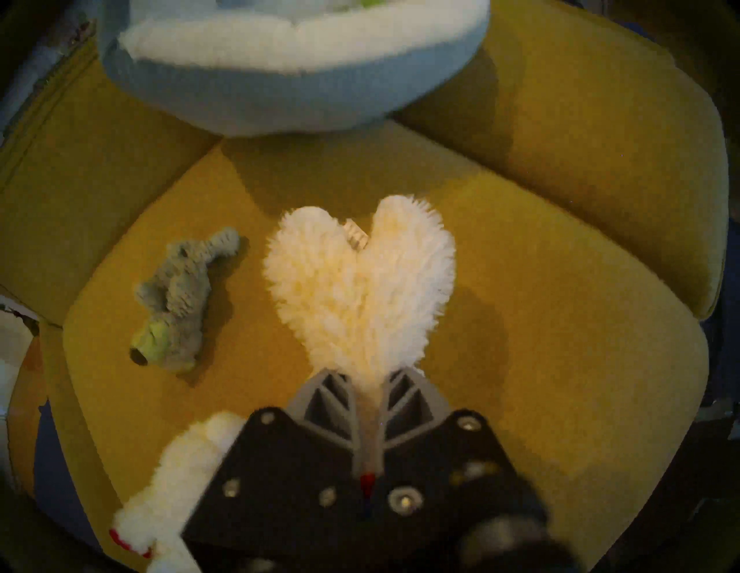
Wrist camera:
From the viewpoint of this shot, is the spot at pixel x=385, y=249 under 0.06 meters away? No.
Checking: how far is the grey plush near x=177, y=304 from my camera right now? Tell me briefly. 0.223 meters, roughly.
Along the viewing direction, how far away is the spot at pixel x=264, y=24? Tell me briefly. Around 0.163 meters.
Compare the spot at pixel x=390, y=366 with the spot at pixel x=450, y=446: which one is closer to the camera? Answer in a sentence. The nearer one is the spot at pixel x=450, y=446.
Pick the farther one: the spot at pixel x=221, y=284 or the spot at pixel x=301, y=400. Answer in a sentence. The spot at pixel x=221, y=284 sits farther back.
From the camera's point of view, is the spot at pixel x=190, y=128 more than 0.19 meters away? Yes.
